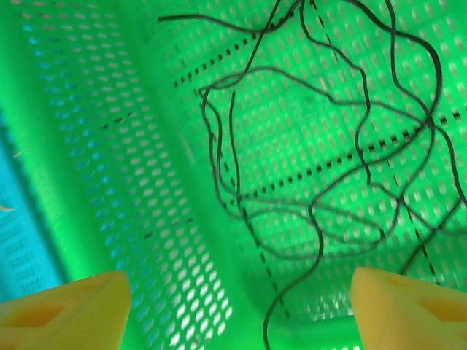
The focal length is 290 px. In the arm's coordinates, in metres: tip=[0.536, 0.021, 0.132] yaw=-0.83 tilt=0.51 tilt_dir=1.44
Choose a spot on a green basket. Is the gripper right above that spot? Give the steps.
Green basket: at (101, 80)
Going straight down, the gripper lands at: (293, 215)
Error right in the image: about -0.112 m
Error up in the image: about 0.092 m
Image right, in the arm's axes = (cos(yaw), sin(yaw)) = (cos(-0.83), sin(-0.83)) = (0.675, -0.738)
Image up, in the arm's axes = (-sin(yaw), cos(yaw)) = (0.738, 0.675)
Move = error right * image right + error up * image up = -0.112 * (0.675, -0.738) + 0.092 * (0.738, 0.675) = (-0.008, 0.145) m
Target = tip + move = (0.536, 0.021) + (-0.008, 0.145) = (0.528, 0.166) m
Length of the move = sqrt((-0.008)^2 + 0.145^2) = 0.145 m
Lined up (within 0.02 m)? 0.145 >= 0.02, so no
